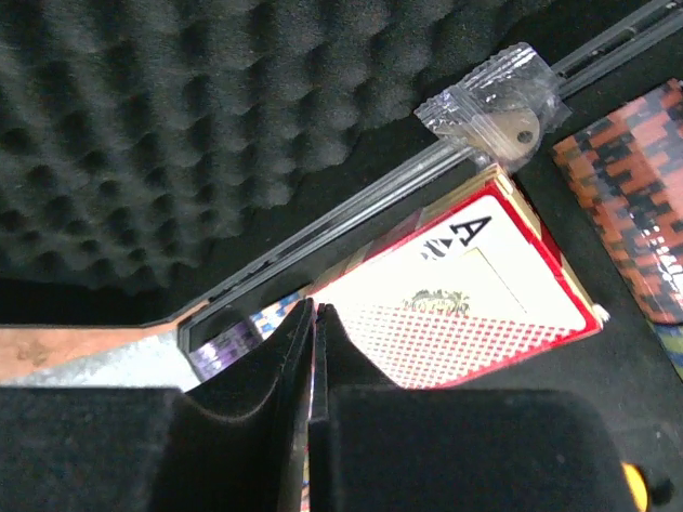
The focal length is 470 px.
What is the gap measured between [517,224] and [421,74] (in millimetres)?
61

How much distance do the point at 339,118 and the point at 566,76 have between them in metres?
0.08

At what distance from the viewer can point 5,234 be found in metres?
0.19

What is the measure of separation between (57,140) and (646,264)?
19.0cm

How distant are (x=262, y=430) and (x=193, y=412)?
0.01 metres

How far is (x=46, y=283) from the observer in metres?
0.22

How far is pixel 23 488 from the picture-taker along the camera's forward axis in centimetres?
2.9

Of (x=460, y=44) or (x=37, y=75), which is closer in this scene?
(x=37, y=75)

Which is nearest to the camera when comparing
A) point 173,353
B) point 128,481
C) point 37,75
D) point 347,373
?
point 128,481

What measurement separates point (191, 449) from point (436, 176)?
0.16 m

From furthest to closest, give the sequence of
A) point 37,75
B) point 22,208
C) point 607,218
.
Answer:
point 22,208
point 607,218
point 37,75

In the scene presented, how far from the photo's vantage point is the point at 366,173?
0.621 feet

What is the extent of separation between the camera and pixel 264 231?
220mm

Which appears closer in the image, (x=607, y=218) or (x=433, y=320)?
(x=607, y=218)

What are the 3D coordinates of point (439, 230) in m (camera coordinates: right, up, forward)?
(0.034, 0.009, 0.165)

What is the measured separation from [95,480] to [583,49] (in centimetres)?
16.7

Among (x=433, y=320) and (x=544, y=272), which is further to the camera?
(x=433, y=320)

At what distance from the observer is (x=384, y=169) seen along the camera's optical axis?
0.607 feet

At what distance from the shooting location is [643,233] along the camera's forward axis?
0.14m

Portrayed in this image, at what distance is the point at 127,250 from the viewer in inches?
8.95

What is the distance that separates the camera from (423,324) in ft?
0.62

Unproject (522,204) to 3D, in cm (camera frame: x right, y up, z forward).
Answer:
(6.2, 1.8, 16.1)

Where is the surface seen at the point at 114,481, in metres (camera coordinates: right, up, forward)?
(-0.014, -0.014, 0.029)
